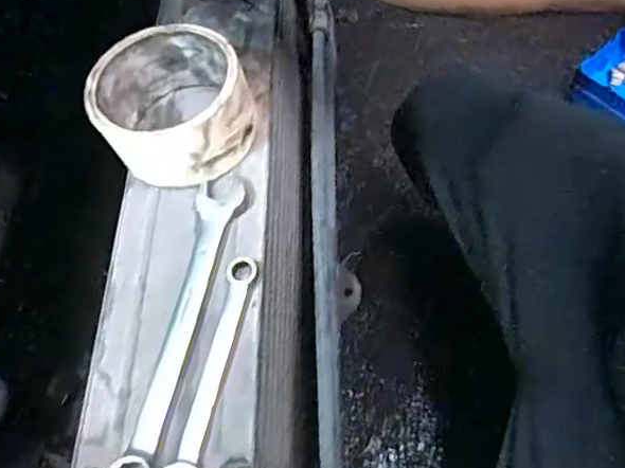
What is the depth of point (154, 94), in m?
0.342
